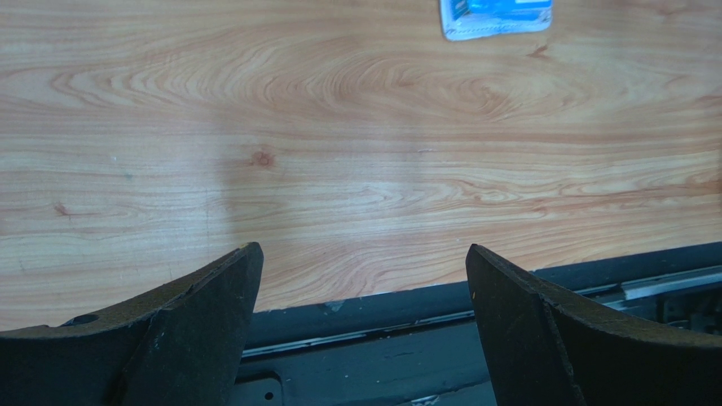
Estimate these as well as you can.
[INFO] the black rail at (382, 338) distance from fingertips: 19cm.
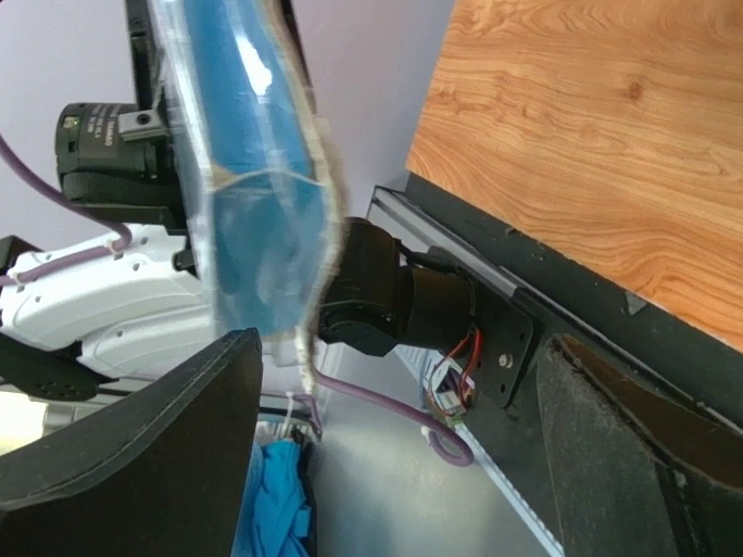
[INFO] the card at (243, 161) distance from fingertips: 6cm.
